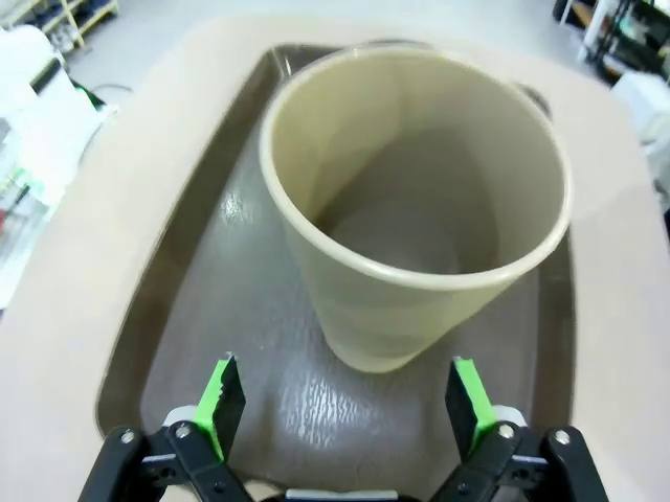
**whats closer to the camera point (22,347) or point (605,446)
Answer in JSON.**
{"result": "point (605,446)"}

**Distance from point (517,208) to point (195,96)? [centimetres] Answer in JSON.**
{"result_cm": 35.1}

**Say whether point (174,355) is located less than 50 centimeters from the camera that shot this. Answer in JSON.**
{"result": true}

**Point (517,208): more than 17 centimeters from the lens or not? Answer in JSON.**
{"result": false}

**Can you tell how far point (611,61) is from the camera? [centimetres] Answer in JSON.**
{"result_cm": 170.6}

**Judge whether point (307,350) lies more than 14 centimeters away from the camera. Answer in JSON.**
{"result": true}

**Give me the range from the camera to point (195,96). [centimetres] Answer in JSON.**
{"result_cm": 35.4}

